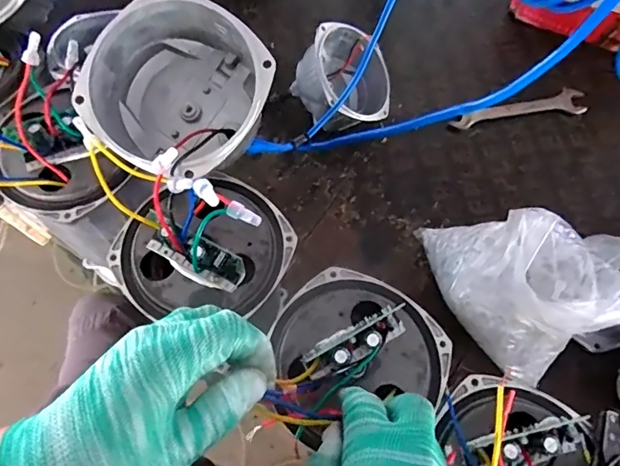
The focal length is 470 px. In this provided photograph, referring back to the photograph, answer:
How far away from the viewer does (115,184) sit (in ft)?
1.340

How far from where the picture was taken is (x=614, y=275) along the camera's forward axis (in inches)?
20.07

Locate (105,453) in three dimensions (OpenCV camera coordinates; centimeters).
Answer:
(-9.9, 10.7, 22.7)

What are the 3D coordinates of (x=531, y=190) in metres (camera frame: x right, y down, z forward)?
(0.314, -0.061, 0.665)

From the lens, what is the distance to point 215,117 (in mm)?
412

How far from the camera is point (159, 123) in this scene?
16.39 inches

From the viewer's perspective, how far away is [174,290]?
0.367 m

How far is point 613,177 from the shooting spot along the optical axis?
0.695 m

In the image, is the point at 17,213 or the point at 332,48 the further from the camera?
the point at 17,213

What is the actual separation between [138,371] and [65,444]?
48 mm

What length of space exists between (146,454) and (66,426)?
0.142 ft

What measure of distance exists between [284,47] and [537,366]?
596 mm

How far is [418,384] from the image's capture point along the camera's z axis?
0.344 m

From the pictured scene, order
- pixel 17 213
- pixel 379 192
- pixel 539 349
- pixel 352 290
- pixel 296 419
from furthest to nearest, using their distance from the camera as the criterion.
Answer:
pixel 17 213 → pixel 379 192 → pixel 539 349 → pixel 352 290 → pixel 296 419

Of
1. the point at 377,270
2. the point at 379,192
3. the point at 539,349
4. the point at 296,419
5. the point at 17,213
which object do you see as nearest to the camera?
the point at 296,419

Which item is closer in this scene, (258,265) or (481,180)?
(258,265)

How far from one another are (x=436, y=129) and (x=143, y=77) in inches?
17.42

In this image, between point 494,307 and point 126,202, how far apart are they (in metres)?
0.400

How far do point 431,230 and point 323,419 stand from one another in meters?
0.381

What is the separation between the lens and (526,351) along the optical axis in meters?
0.534

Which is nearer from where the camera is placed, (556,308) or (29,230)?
(556,308)

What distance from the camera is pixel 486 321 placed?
0.533m

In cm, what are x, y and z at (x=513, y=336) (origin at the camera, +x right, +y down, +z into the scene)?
(22.9, 11.6, 52.8)
